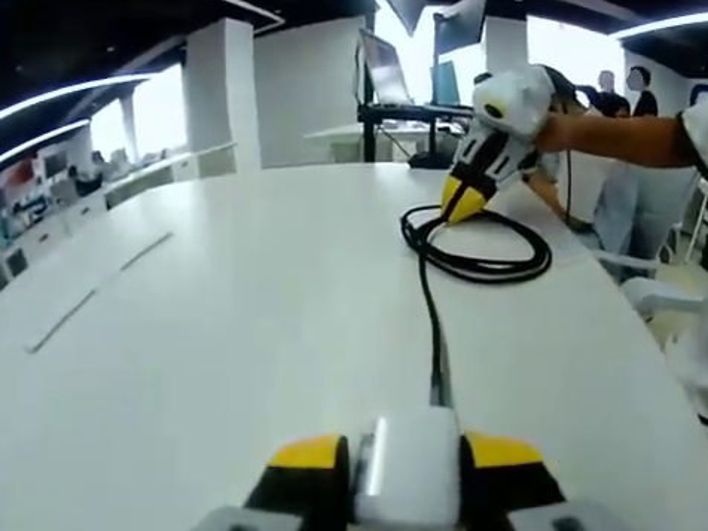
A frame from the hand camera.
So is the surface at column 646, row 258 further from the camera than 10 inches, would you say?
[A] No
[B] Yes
B
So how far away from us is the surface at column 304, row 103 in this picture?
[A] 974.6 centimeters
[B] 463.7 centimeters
B
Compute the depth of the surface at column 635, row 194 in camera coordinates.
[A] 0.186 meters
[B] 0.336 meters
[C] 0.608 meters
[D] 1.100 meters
C
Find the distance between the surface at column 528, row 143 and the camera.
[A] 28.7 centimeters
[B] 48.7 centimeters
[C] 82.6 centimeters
A
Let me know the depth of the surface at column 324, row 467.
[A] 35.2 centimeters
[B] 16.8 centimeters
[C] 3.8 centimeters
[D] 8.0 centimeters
D
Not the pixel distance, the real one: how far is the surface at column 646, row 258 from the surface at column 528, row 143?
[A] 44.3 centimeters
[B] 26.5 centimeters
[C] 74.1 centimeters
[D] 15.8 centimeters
C
